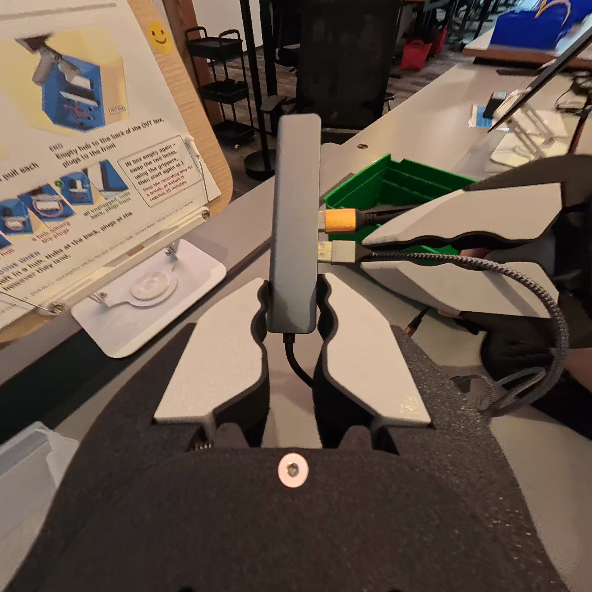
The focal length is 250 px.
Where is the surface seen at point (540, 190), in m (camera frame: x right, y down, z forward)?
(0.117, -0.051, 0.119)

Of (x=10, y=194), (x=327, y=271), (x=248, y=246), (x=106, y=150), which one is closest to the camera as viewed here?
(x=10, y=194)

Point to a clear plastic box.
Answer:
(29,454)

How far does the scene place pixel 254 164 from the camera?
6.530 ft

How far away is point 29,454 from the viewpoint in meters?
0.228

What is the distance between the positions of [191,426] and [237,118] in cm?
347.3

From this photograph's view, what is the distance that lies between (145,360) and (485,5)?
6.792 metres

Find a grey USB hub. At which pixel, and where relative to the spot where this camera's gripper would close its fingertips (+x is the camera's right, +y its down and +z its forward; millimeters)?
(296, 205), offset (1, -44, 0)

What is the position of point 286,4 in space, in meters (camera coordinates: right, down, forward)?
(-0.075, -2.399, 2.046)

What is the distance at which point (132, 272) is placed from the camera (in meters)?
0.453

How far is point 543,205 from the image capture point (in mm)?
118

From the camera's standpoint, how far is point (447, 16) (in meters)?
3.673

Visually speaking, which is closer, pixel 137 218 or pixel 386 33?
pixel 137 218

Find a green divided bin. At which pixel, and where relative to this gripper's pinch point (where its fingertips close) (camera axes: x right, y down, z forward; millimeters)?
[400,189], offset (217, -212, 369)

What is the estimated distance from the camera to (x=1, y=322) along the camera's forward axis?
229 mm

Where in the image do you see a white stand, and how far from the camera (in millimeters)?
(147, 298), 413 millimeters

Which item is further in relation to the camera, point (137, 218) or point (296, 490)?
point (137, 218)

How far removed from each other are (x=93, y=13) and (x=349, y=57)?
1.431 meters

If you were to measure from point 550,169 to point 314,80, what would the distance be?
1609 millimetres

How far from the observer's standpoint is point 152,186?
0.962ft

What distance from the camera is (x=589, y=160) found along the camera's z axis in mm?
115

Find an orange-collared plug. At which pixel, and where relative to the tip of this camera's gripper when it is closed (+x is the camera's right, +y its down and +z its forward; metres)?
(340,220), offset (0.026, -0.035, -0.002)
